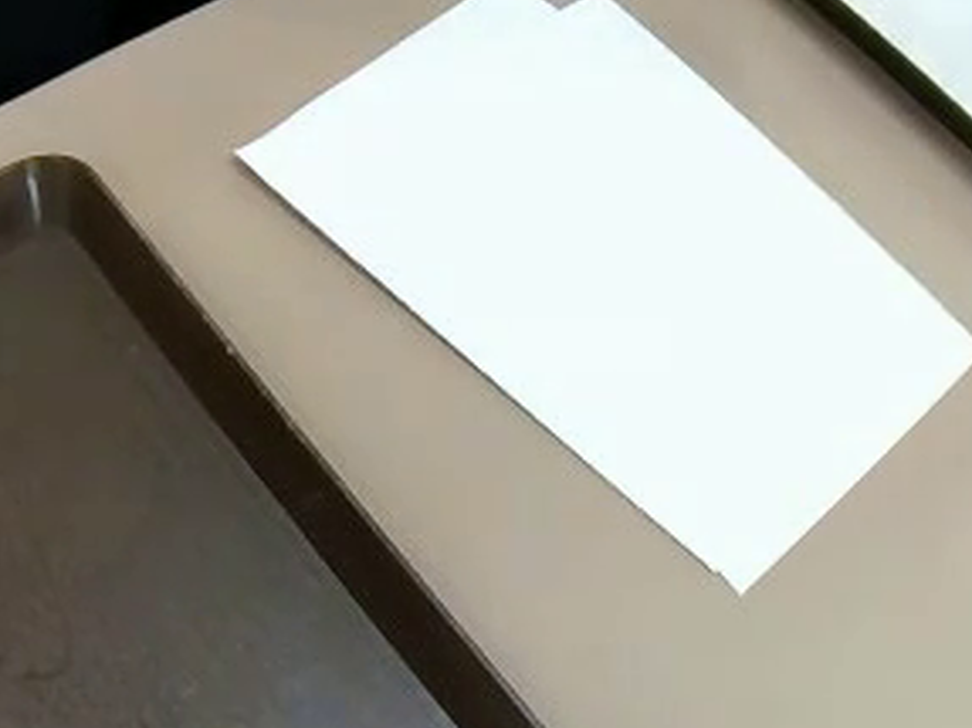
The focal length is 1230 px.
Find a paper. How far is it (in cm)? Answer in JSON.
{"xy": [533, 170], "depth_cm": 60.2}
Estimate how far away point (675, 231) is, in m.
0.601
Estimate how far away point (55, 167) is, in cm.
52.2
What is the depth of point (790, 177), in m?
0.634
